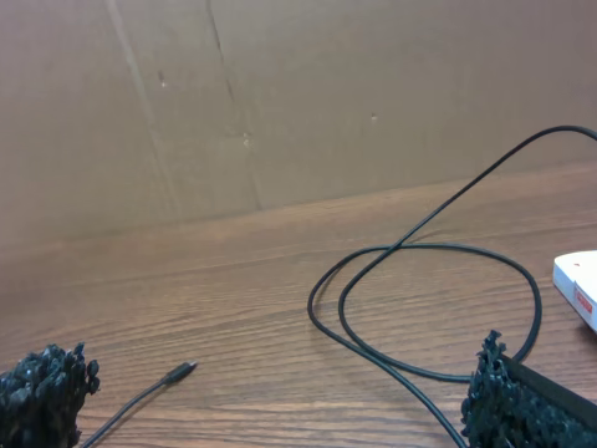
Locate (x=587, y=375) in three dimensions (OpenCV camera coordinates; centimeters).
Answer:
(19.9, 10.4, 28.5)

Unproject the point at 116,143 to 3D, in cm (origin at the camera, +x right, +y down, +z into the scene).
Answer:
(-29.7, -13.1, 64.2)

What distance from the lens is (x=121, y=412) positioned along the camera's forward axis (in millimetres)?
331

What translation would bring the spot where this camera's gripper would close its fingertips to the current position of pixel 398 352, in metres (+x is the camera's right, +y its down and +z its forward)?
(0.086, 0.071, 0.241)

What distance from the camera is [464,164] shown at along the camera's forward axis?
1.961ft

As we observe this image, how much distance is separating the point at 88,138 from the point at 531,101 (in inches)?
26.08

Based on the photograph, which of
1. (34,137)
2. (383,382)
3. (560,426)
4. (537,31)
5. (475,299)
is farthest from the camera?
(34,137)

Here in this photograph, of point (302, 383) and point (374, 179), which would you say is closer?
point (302, 383)

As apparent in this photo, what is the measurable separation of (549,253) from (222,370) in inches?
13.26

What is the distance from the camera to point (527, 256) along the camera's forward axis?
0.413 m

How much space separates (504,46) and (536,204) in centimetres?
20.8

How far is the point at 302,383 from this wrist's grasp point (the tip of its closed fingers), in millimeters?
250

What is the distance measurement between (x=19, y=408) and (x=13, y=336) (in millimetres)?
514

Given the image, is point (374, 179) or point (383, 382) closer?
point (383, 382)

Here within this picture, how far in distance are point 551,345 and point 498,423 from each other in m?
0.275

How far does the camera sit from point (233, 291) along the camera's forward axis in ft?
1.527

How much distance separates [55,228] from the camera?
2.383 ft

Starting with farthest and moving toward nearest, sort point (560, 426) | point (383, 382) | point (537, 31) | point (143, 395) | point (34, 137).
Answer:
1. point (34, 137)
2. point (537, 31)
3. point (143, 395)
4. point (383, 382)
5. point (560, 426)

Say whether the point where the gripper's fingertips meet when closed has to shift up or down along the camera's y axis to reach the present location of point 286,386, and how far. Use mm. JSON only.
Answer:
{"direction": "down", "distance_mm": 97}

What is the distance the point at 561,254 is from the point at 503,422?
1.264ft

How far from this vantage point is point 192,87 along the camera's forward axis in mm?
591

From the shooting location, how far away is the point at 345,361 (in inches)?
13.31

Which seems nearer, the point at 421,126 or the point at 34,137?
the point at 421,126

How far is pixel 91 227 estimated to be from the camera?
0.716 m

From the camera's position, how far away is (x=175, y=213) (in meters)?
0.685

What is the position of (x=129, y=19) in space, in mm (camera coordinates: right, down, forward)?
(-239, -291, 557)

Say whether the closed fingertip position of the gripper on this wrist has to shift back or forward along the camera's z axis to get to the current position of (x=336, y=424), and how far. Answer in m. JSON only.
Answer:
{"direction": "forward", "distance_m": 0.193}
